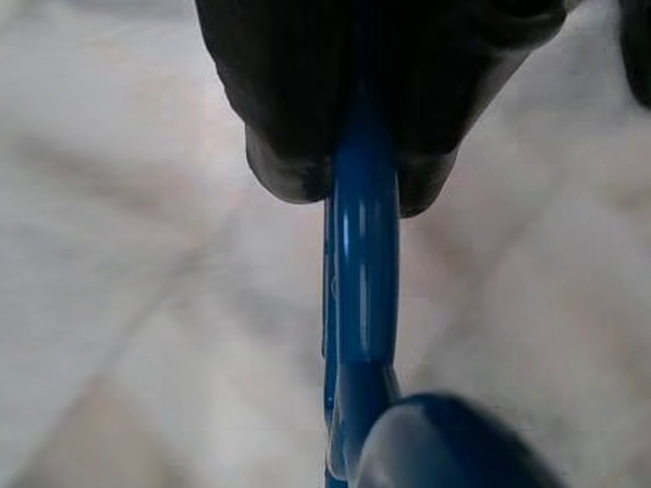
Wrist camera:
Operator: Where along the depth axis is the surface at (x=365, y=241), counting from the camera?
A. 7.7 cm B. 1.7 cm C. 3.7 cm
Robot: A. 7.7 cm
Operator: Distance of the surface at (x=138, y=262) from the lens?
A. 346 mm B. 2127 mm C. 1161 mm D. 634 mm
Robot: D. 634 mm
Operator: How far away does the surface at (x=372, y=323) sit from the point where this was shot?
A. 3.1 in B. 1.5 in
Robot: A. 3.1 in
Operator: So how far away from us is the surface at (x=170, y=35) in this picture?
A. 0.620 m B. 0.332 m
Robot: A. 0.620 m
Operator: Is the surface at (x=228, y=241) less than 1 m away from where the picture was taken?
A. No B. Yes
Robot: B. Yes
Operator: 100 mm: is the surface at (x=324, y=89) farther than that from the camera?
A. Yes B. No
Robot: B. No
